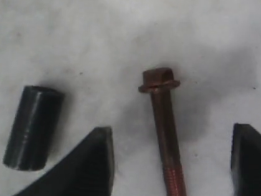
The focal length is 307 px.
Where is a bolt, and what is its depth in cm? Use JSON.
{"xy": [164, 143], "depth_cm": 14.8}
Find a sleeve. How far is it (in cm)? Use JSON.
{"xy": [33, 125], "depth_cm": 13.1}
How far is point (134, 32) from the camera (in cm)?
15.4
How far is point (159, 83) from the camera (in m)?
0.14
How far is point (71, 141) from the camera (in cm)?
14.8
